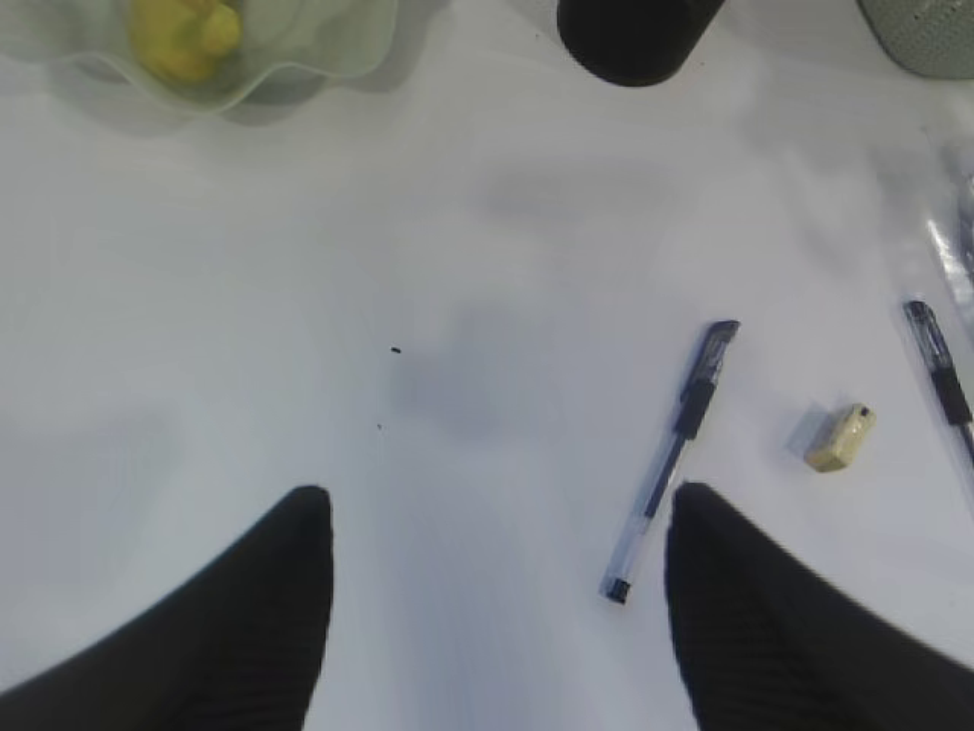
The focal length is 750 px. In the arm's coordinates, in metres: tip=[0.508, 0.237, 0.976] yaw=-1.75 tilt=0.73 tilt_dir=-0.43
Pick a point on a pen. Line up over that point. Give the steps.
Pen: at (668, 459)
Where the gripper would land: (388, 575)
Error right in the image ≈ 0.127 m
Error up in the image ≈ 0.053 m
Image right, in the arm's axes = (cos(yaw), sin(yaw)) = (cos(-1.75), sin(-1.75)) = (-0.178, -0.984)
Image up, in the arm's axes = (-sin(yaw), cos(yaw)) = (0.984, -0.178)
Move = error right × image right + error up × image up = 0.127 × (-0.178, -0.984) + 0.053 × (0.984, -0.178) = (0.030, -0.134) m
New position = tip + move = (0.508, 0.237) + (0.030, -0.134) = (0.538, 0.103) m
Distance to move = √(0.030² + (-0.134)²) = 0.137 m
Lined up before the move (within 0.02 m)? 0.137 ≥ 0.02, so no
